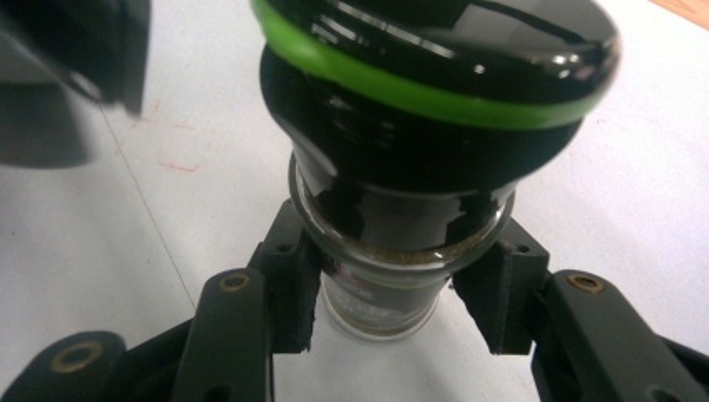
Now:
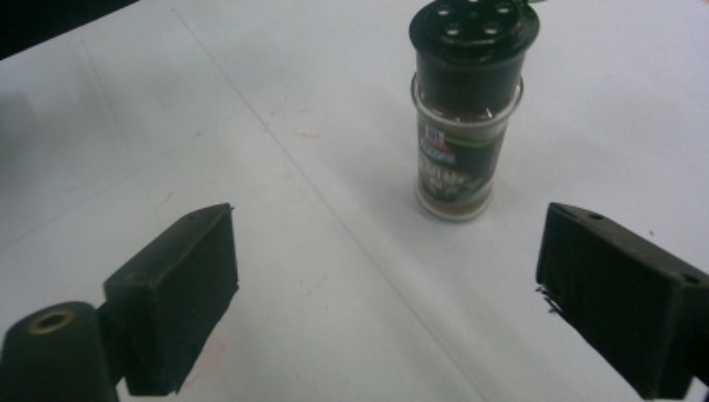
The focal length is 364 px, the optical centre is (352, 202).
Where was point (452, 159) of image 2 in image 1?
[368, 295]
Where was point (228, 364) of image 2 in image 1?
out of view
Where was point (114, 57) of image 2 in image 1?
out of view
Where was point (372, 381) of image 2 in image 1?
out of view
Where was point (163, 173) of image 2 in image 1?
out of view
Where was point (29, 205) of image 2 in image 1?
out of view
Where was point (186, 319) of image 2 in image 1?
on the gripper
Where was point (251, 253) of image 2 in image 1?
hidden
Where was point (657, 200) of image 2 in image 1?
[664, 324]
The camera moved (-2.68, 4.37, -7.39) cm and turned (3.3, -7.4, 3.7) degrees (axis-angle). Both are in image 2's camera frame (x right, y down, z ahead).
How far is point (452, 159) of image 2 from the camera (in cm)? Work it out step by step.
In image 1: (368, 295)
Lens distortion: small
Without the rotation = (368, 295) rotated by (-3.3, 7.4, -3.7) degrees = (423, 317)
Disparity in y = 317 − 159 = 158 px
Pixels from centre = 317 − 202 = 115 px
Depth = (focal length × move down − pixels from centre × move ahead) ÷ disparity = (364 × 4.37 − 115 × (-7.39)) ÷ 158 = (1590.68 − (-849.85)) ÷ 158 = 2440.53 ÷ 158 = 15.4 cm
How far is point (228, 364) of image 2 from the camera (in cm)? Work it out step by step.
In image 1: out of view, so can't triangulate
Depth by eye ≈ 17.5 cm
